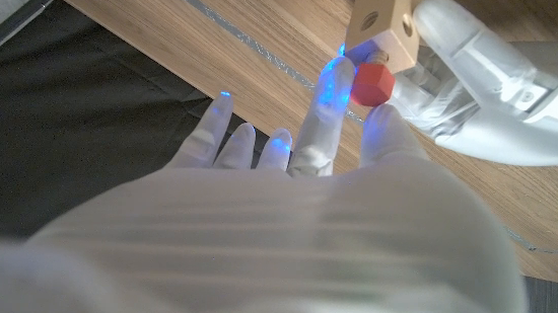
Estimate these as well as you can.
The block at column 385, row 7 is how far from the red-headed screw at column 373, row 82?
44 millimetres.
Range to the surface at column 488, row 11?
218 millimetres.
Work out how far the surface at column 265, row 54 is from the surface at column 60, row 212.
496 millimetres.
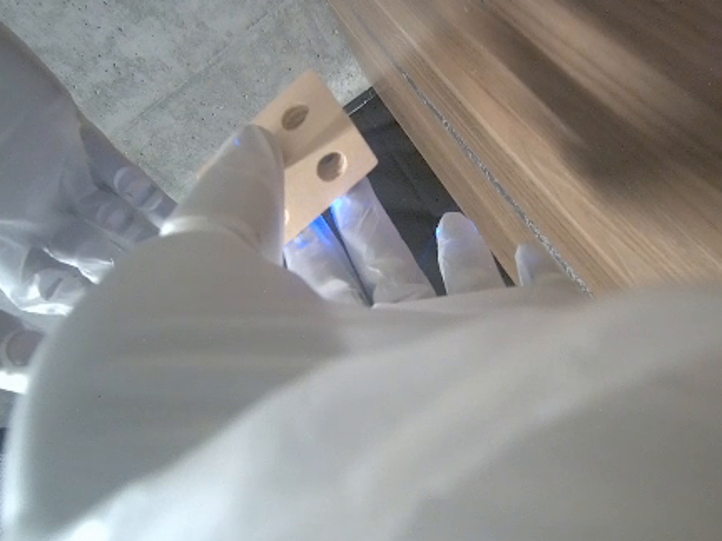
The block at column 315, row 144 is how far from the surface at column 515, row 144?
184 millimetres.
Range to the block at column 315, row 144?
140 millimetres.
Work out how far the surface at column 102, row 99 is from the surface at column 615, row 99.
865 millimetres.
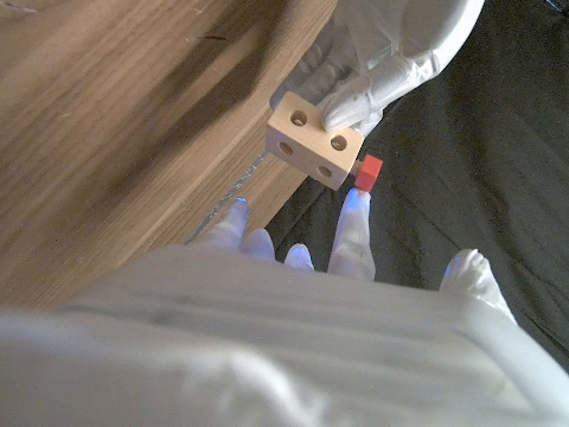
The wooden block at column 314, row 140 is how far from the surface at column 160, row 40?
122 millimetres.
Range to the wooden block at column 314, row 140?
174 millimetres.
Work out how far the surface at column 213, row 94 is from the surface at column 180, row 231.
177 millimetres.
